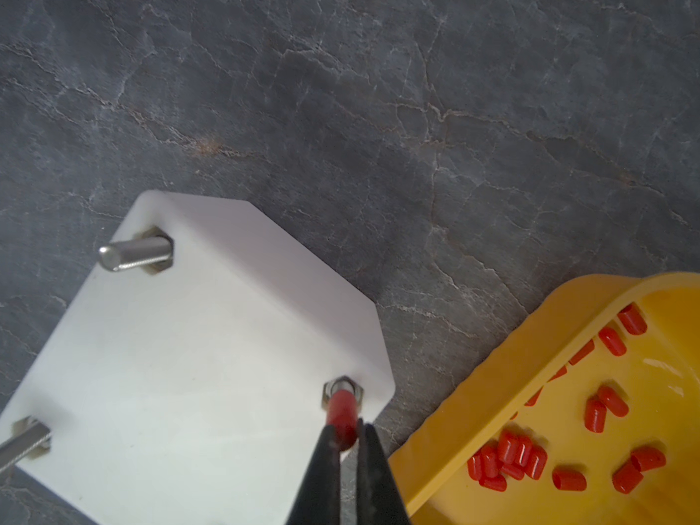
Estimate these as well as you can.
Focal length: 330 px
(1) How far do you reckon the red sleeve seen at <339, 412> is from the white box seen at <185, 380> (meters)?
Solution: It's about 0.056 meters.
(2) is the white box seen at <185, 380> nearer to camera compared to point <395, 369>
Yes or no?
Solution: yes
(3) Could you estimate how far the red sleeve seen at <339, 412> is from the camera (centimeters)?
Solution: 10.1 centimeters, roughly.
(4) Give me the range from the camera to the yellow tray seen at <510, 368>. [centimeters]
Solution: About 19.1 centimeters.
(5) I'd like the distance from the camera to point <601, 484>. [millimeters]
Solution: It's roughly 240 millimeters from the lens.
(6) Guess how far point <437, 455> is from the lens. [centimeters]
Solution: Maybe 18.3 centimeters.
